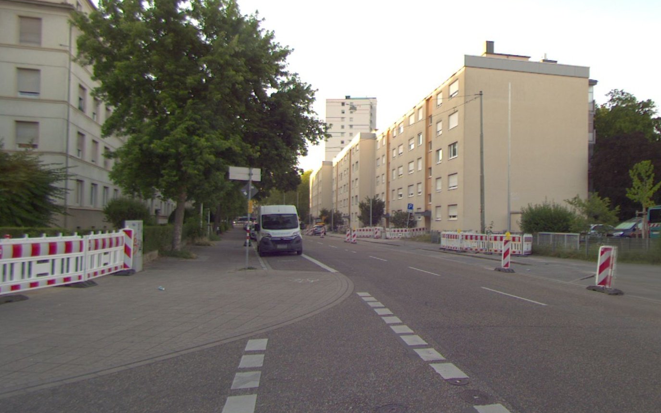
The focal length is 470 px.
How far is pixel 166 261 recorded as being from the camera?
18085 millimetres

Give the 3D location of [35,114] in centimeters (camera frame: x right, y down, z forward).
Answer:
(-1734, -524, 3017)

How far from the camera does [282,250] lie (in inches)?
992

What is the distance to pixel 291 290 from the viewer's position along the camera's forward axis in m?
10.4

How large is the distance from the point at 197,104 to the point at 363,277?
31.2 ft

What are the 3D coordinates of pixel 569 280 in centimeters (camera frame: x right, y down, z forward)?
(733, 220, 1386)

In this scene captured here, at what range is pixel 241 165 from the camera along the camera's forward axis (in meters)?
19.4

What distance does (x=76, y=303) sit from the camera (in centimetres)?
910

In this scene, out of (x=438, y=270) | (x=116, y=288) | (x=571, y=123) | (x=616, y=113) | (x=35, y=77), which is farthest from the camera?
(x=616, y=113)

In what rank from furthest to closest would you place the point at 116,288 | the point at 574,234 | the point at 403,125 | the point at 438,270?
the point at 403,125, the point at 574,234, the point at 438,270, the point at 116,288

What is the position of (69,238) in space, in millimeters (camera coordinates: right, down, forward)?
(-5606, 671, 10922)

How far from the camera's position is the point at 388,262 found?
62.2 feet

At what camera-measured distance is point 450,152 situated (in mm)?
43890

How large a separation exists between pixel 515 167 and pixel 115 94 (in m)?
33.1

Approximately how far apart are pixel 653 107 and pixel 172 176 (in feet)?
163

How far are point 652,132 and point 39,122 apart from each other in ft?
167

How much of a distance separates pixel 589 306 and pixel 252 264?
11.5 metres

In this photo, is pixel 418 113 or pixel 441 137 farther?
pixel 418 113

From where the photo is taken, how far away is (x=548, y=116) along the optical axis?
1643 inches

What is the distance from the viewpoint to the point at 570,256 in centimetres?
2193

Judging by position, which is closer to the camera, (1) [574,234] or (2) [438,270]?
(2) [438,270]

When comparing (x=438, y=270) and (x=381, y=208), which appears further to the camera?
(x=381, y=208)

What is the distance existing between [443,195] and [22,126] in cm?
3272
